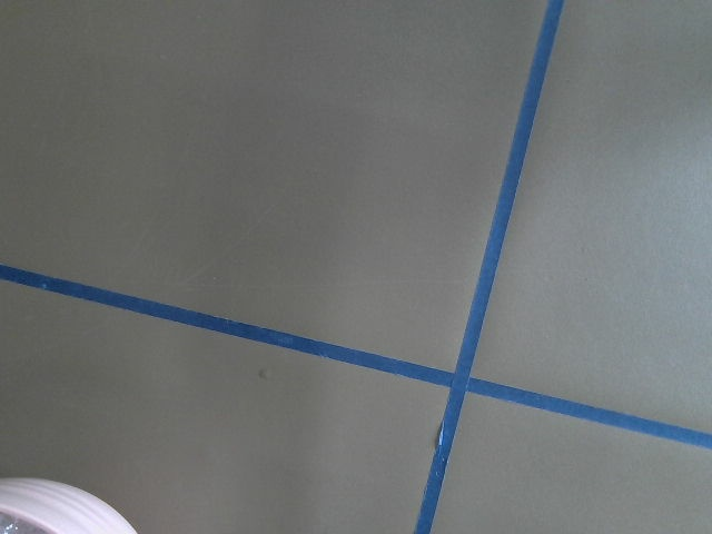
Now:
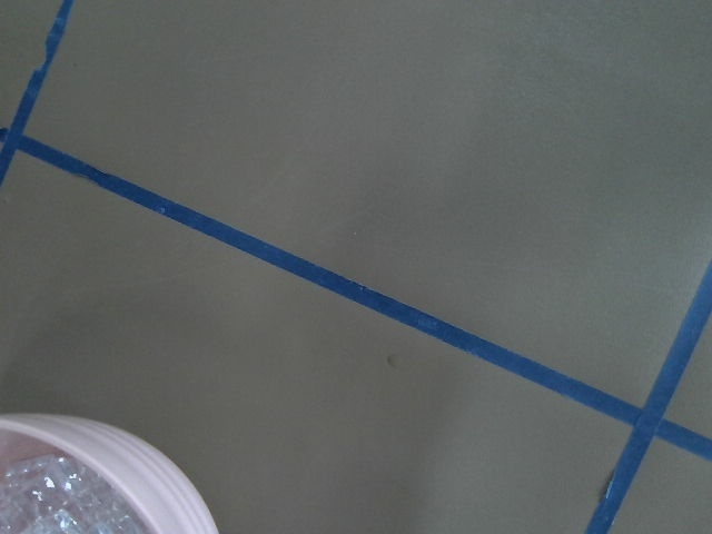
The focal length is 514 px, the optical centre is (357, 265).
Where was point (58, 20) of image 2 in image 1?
out of view
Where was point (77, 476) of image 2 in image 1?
[13, 526]
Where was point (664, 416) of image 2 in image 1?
[471, 375]
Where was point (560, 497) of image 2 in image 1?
[407, 452]
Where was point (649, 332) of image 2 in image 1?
[449, 315]
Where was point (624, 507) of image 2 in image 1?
[454, 448]
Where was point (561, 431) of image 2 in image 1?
[399, 402]
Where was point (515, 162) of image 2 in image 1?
[330, 201]
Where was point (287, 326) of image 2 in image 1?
[172, 364]
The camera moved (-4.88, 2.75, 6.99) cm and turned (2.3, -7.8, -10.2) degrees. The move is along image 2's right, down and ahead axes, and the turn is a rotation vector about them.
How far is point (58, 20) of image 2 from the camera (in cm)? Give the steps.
In image 1: out of view, so can't triangulate
Depth ≈ 31.8 cm
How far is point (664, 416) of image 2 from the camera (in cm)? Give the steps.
In image 1: (471, 375)
Lens distortion: small
Without the rotation = (471, 375) rotated by (-2.3, 7.8, 10.2) degrees = (524, 427)
Parallax in x = 524 - 664 = -140 px
Pixels from centre = 524 - 357 = 167 px
Depth = (focal length · move right - pixels from centre · move ahead) / parallax = (514 · (-4.88) - 167 · 6.99) / (-140) = (-2508.32 - 1167.33) / (-140) = -3675.65 / (-140) = 26.3 cm
